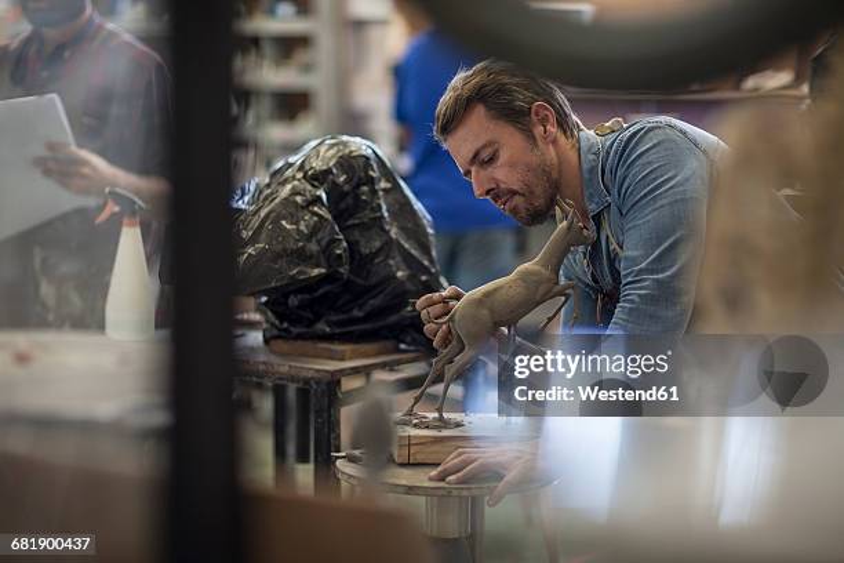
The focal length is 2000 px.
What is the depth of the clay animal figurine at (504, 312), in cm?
310.0
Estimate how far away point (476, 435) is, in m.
3.123
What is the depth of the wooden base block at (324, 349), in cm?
343.8
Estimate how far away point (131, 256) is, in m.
3.189
